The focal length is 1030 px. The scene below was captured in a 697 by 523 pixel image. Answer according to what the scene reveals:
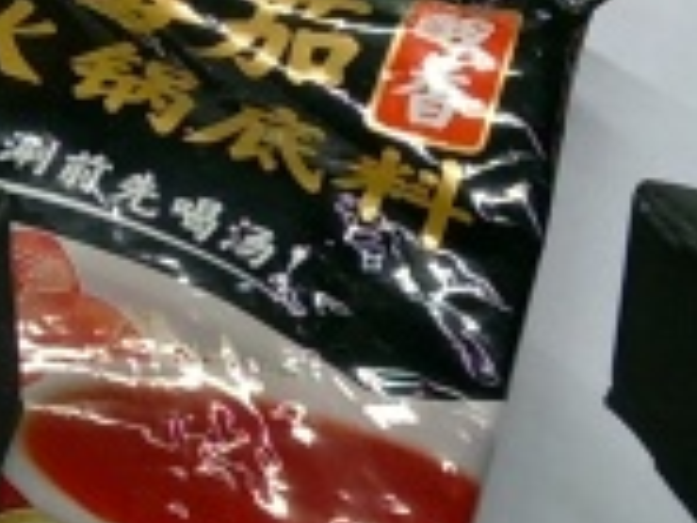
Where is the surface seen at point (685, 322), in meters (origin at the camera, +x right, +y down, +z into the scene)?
(0.028, 0.005, 0.092)

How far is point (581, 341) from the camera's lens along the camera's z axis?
164mm

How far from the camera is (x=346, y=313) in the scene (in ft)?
0.403

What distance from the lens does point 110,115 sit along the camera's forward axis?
130 mm

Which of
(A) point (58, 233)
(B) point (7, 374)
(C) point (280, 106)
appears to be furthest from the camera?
(C) point (280, 106)

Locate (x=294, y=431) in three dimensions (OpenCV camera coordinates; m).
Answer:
(-0.006, 0.018, 0.111)

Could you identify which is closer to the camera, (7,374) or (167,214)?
(7,374)

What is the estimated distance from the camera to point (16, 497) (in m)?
0.095

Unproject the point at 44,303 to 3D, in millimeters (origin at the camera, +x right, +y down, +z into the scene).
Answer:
(-33, 5, 109)

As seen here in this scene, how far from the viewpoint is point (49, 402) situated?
0.103 meters

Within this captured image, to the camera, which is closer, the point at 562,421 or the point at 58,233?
the point at 58,233

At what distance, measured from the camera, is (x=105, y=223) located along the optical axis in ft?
0.389

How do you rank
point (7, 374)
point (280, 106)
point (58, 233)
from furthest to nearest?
point (280, 106) > point (58, 233) > point (7, 374)

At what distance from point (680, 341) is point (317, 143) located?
0.062 meters

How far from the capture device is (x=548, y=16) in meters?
0.163

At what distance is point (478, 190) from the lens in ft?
0.460

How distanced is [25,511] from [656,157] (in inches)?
5.41

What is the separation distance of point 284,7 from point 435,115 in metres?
0.032

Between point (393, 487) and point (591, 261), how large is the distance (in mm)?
76

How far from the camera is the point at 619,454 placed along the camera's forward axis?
153 mm

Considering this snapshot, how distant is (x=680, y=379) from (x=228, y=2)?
0.096 m

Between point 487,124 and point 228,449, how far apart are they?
64 mm

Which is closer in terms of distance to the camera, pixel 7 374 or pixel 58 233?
pixel 7 374
